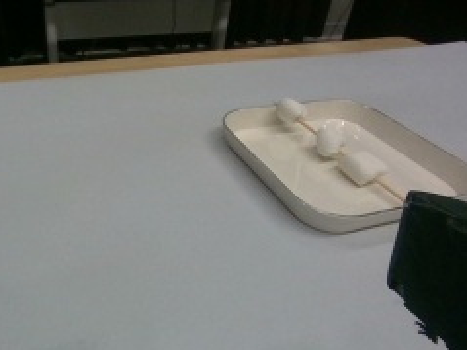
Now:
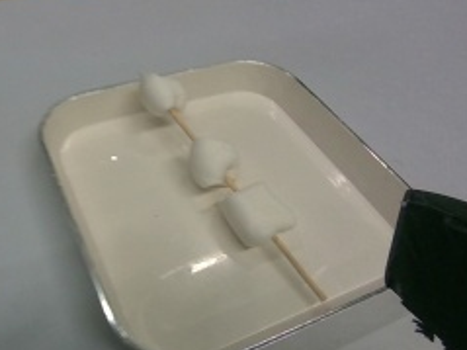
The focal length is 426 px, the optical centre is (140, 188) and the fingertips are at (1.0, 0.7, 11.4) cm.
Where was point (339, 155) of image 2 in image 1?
[410, 148]
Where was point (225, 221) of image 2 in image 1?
[343, 174]
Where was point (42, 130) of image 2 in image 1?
[224, 122]
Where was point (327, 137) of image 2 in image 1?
[400, 139]
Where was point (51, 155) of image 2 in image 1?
[235, 133]
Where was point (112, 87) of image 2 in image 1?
[260, 107]
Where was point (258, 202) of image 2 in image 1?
[365, 157]
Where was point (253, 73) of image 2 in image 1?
[343, 107]
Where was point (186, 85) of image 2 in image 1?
[304, 108]
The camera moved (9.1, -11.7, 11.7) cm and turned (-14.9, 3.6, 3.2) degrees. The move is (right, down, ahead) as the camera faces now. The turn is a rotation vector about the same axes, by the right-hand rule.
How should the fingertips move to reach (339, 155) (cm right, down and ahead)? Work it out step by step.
In image 1: (410, 148)
Lens distortion: small
Corrected for the turn = (410, 148) rotated by (14.9, -3.6, -3.2) degrees = (384, 19)
Disparity in y = 19 - 155 = -136 px
Pixels from centre = 19 - 188 = -169 px
Depth = (focal length * move down - pixels from centre * move ahead) / disparity = (426 * (-11.7) - (-169) * 11.7) / (-136) = (-4984.2 - (-1977.3)) / (-136) = -3006.9 / (-136) = 22.1 cm
Right of the camera = (x - centre x) * depth / focal length = (339 - 140) * 22.1 / 426 = 10.3 cm
Down from the camera = (y - centre y) * depth / focal length = (155 - 188) * 22.1 / 426 = -1.7 cm
From the fingertips = (right, down, depth) - fingertips = (10.3, -1.7, 22.1) - (1.0, 0.7, 11.4) = (9.3, -2.4, 10.7) cm
Between the fingers? no
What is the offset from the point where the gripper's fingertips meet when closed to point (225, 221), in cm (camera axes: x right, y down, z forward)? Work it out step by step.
In image 1: (343, 174)
Lens distortion: small
Corrected for the turn = (343, 174) rotated by (14.9, -3.6, -3.2) degrees = (315, 51)
Disparity in y = 51 - 221 = -170 px
Pixels from centre = 51 - 188 = -137 px
Depth = (focal length * move down - pixels from centre * move ahead) / disparity = (426 * (-11.7) - (-137) * 11.7) / (-170) = (-4984.2 - (-1602.9)) / (-170) = -3381.3 / (-170) = 19.9 cm
Right of the camera = (x - centre x) * depth / focal length = (225 - 140) * 19.9 / 426 = 4.0 cm
Down from the camera = (y - centre y) * depth / focal length = (221 - 188) * 19.9 / 426 = 1.5 cm
From the fingertips = (right, down, depth) - fingertips = (4.0, 1.5, 19.9) - (1.0, 0.7, 11.4) = (3.0, 0.8, 8.5) cm
Between the fingers? no
